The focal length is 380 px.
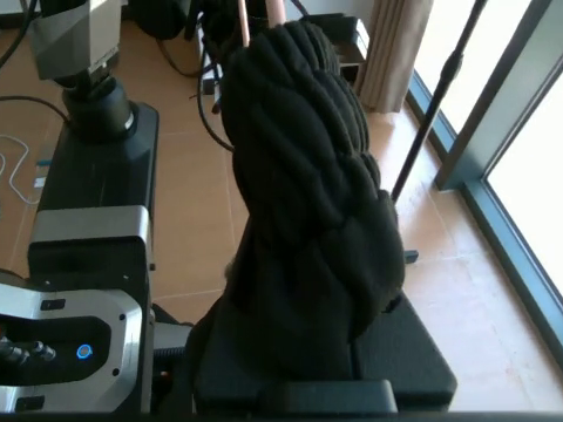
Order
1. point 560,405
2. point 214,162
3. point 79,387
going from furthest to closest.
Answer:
point 214,162
point 560,405
point 79,387

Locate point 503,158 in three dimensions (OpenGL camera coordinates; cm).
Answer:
(88.5, 20.8, -152.6)

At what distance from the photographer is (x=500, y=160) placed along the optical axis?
1.527 metres

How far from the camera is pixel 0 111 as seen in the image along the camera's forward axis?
182.5 cm

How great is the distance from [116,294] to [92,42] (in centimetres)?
29.8

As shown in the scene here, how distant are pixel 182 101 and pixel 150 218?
5.015 feet

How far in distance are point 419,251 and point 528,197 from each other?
46.6cm

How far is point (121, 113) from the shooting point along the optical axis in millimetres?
556

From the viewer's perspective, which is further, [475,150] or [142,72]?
[142,72]

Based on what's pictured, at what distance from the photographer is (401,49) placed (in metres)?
1.587

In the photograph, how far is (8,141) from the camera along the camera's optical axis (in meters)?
1.710

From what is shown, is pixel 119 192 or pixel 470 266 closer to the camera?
pixel 119 192

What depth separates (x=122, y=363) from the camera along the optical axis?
0.406 metres

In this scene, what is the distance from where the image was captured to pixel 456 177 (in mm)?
1566

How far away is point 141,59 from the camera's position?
6.917 ft

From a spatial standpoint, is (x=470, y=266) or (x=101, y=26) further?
(x=470, y=266)

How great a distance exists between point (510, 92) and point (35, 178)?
6.030ft

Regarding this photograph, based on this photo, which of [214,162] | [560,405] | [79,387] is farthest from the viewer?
[214,162]

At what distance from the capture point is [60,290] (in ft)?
1.506

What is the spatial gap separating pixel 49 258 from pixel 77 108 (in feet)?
0.687

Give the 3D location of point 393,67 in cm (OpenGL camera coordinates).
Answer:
(48.8, 62.6, -166.2)

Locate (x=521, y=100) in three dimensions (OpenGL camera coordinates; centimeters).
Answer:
(79.3, 36.6, -126.5)

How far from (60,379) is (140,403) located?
3.63 inches
